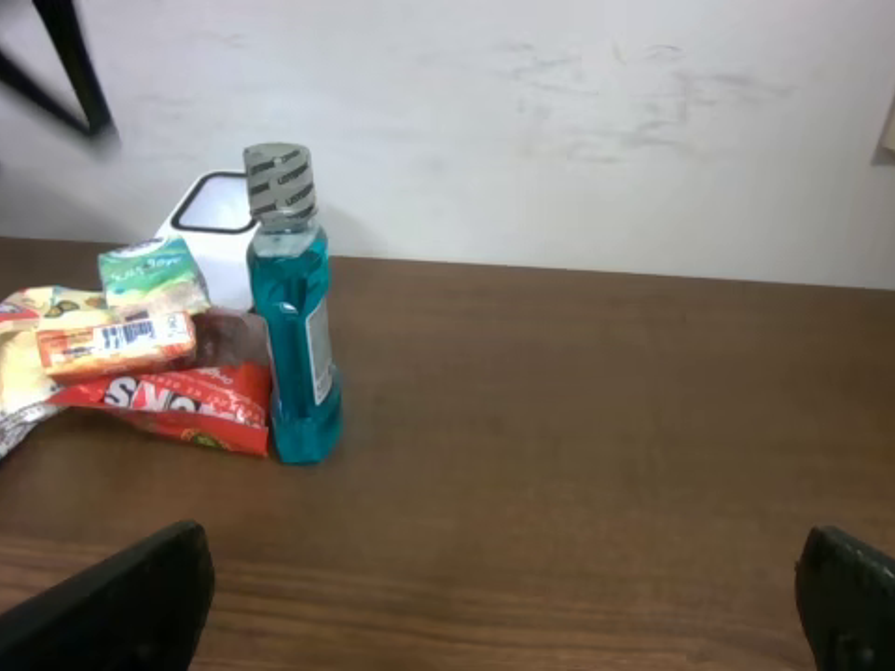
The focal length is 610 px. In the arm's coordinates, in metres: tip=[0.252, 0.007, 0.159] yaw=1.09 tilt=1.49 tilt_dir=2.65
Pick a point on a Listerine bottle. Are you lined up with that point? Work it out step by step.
Listerine bottle: pixel (289, 245)
Where the gripper would land, going straight down: below the picture
Error right in the picture ≈ -0.105 m
Error up in the picture ≈ 0.219 m
Picture right, in the arm's axes = (cos(yaw), sin(yaw)) = (cos(1.09), sin(1.09)) = (0.462, 0.887)
Picture up, in the arm's axes = (-sin(yaw), cos(yaw)) = (-0.887, 0.462)
Move = error right × picture right + error up × picture up = -0.105 × (0.462, 0.887) + 0.219 × (-0.887, 0.462) = (-0.243, 0.008) m
Target = tip + move = (0.252, 0.007) + (-0.243, 0.008) = (0.009, 0.015) m
Distance to move = √((-0.243)² + 0.008²) = 0.243 m
Lined up (within 0.02 m)? 0.243 ≥ 0.02, so no
